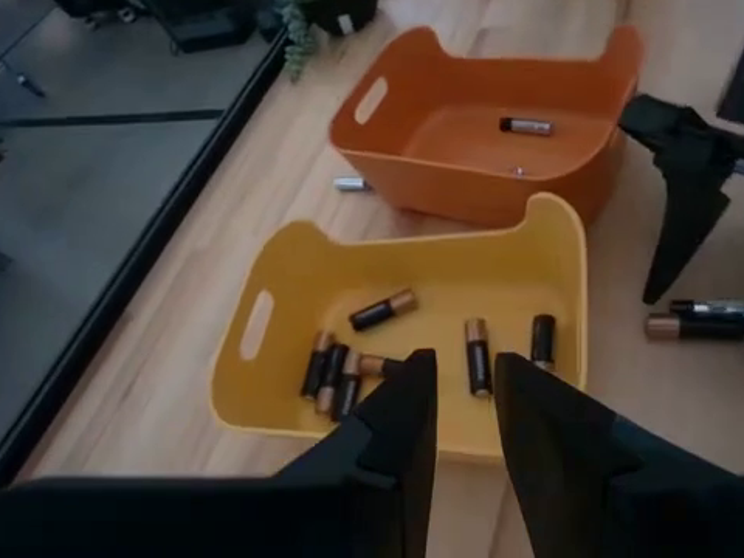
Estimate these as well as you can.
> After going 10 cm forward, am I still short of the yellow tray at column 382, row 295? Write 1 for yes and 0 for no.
1
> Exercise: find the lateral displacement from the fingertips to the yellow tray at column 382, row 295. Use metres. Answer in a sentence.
The lateral move that lines the hand up with the yellow tray at column 382, row 295 is 0.037 m left.
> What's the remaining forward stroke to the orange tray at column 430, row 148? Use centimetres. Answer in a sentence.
Counting only the direction the gripper points, the orange tray at column 430, row 148 is ahead of the jaw tips by 35.8 cm.
